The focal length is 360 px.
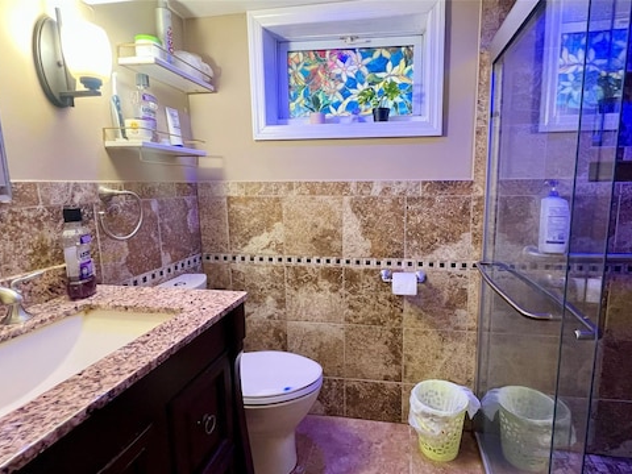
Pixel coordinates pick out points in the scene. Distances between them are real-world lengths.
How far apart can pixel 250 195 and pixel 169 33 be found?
748 mm

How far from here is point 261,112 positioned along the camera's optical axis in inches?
68.9

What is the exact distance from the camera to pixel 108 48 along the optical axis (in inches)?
48.5

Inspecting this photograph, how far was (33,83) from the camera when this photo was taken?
43.7 inches

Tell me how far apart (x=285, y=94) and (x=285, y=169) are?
441 mm

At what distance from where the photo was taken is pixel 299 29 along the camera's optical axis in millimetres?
1742

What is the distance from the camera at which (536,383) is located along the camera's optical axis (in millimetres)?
1241

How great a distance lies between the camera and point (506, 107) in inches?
56.7

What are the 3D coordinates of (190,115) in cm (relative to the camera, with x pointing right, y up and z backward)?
(-62, 61, -185)

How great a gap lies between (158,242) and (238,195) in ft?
1.44

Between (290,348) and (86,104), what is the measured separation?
135 cm

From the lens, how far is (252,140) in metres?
1.79

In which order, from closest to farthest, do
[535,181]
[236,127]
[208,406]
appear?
[208,406], [535,181], [236,127]

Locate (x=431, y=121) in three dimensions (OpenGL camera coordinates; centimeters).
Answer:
(52, 52, -157)

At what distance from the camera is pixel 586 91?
3.22 feet

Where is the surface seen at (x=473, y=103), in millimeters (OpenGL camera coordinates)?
(706, 597, -1537)

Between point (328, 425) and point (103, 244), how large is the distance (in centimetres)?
134

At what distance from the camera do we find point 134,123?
1370 millimetres

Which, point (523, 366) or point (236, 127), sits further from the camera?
point (236, 127)

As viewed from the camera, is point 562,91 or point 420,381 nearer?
point 562,91

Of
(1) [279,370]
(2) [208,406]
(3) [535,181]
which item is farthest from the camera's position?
(1) [279,370]

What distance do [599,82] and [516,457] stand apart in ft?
4.37

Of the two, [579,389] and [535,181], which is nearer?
[579,389]
